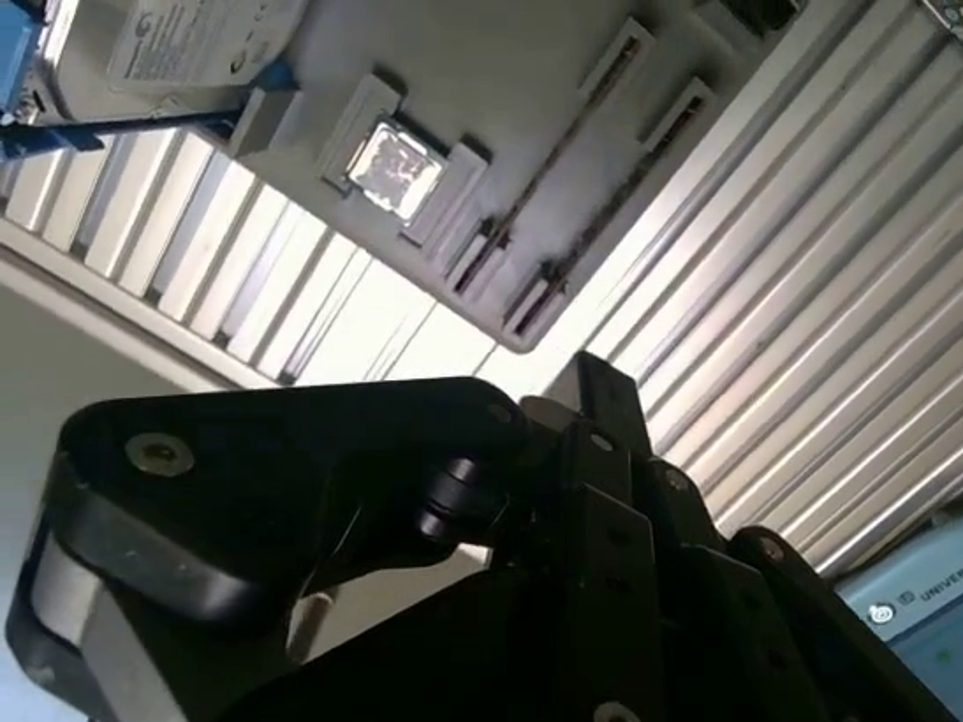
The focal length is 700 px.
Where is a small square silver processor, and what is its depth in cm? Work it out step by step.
Pixel: (396, 171)
Opposite edges: (361, 146), (429, 194)
Size in pixels = √((429 - 361)² + (194 - 146)²) = 83 px
Actual size ≈ 3.6 cm
Distance = focal length × actual size / size in pixels = 700 × 3.6 / 83 = 30.4 cm
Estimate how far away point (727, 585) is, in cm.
9.3
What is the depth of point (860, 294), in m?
0.36
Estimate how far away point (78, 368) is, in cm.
38.8
